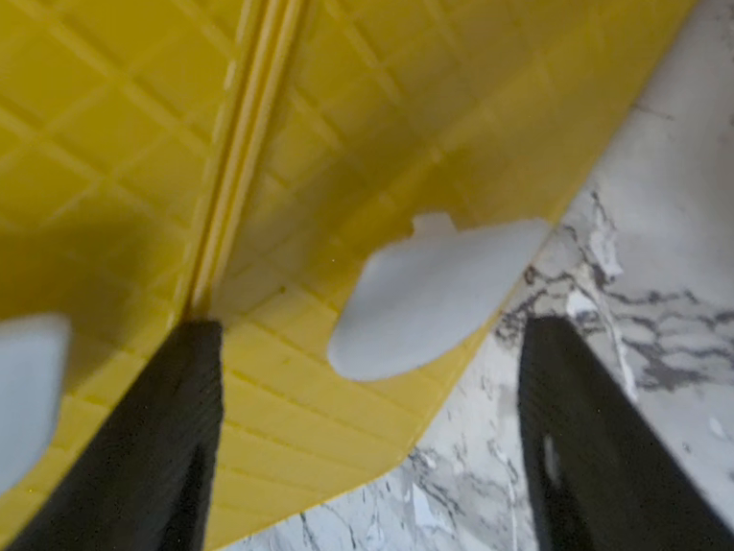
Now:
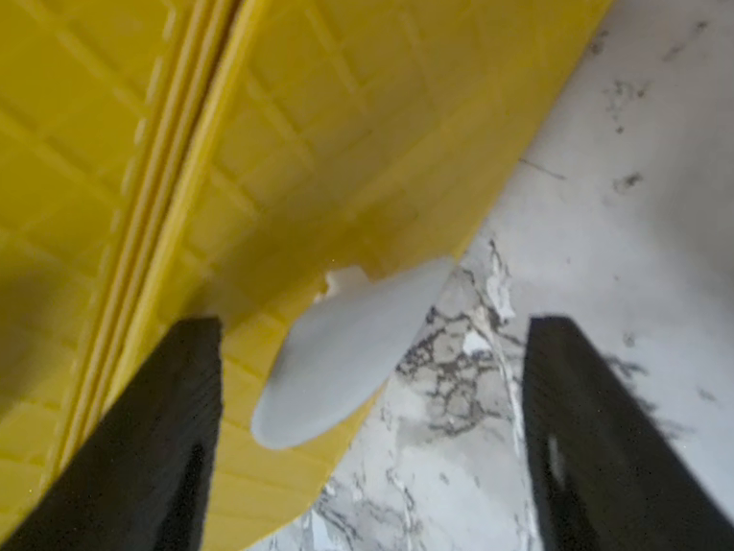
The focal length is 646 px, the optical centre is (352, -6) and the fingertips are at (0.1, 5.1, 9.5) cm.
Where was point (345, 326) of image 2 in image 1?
[428, 273]
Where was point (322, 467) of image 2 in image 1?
[416, 422]
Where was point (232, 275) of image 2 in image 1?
[315, 206]
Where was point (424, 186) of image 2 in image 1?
[517, 131]
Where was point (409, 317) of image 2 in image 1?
[501, 274]
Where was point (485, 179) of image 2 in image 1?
[584, 127]
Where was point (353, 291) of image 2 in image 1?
[438, 237]
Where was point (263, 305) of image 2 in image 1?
[346, 242]
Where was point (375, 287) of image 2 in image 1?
[462, 237]
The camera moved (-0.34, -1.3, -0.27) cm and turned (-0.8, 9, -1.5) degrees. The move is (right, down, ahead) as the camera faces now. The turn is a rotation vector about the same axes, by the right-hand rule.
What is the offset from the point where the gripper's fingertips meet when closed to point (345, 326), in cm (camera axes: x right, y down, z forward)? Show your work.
In image 1: (428, 273)
Lens distortion: small
With the camera's turn undone = (428, 273) rotated by (0.8, -9, 1.5) degrees = (319, 261)
Shift in y = 261 − 326 = -65 px
Pixels from centre = 261 − (-6) = 267 px
Depth = (focal length × move down − pixels from centre × move ahead) / shift = (646 × (-1.3) − 267 × (-0.27)) / (-65) = (-839.8 − (-72.09)) / (-65) = -767.71 / (-65) = 11.8 cm
Right of the camera ≈ -0.1 cm
Down from the camera ≈ 5.7 cm
Offset = (right, down, depth) − fingertips = (-0.1, 5.7, 11.8) − (0.1, 5.1, 9.5) = (-0.2, 0.6, 2.3) cm
Between the fingers? no
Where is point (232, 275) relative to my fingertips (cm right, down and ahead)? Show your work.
In image 1: (315, 206)
Lens distortion: small
With the camera's turn undone = (315, 206) rotated by (0.8, -9, 1.5) degrees = (206, 198)
Shift in y = 198 − 275 = -77 px
Pixels from centre = 198 − (-6) = 204 px
Depth = (focal length × move down − pixels from centre × move ahead) / shift = (646 × (-1.3) − 204 × (-0.27)) / (-77) = (-839.8 − (-55.08)) / (-77) = -784.72 / (-77) = 10.2 cm
Right of the camera ≈ -1.9 cm
Down from the camera ≈ 4.1 cm
Offset = (right, down, depth) − fingertips = (-1.9, 4.1, 10.2) − (0.1, 5.1, 9.5) = (-2.0, -1.0, 0.7) cm
Between the fingers? maybe
